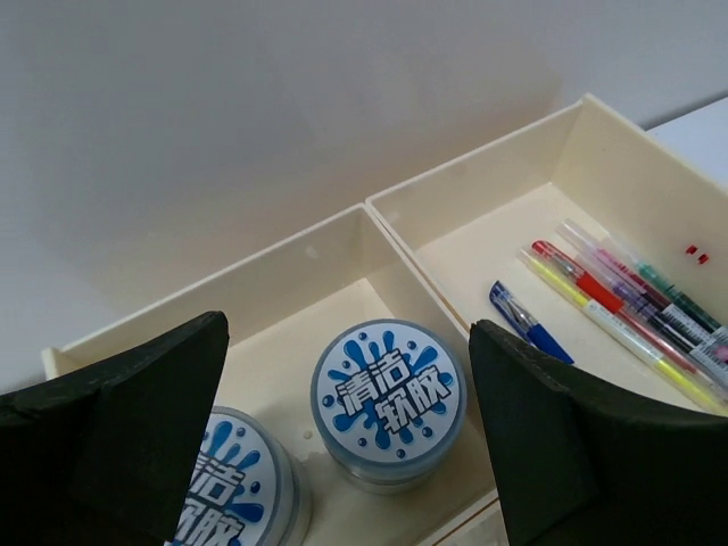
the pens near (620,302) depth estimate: 11 in
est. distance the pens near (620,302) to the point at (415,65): 7 in
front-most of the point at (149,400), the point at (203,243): the point at (149,400)
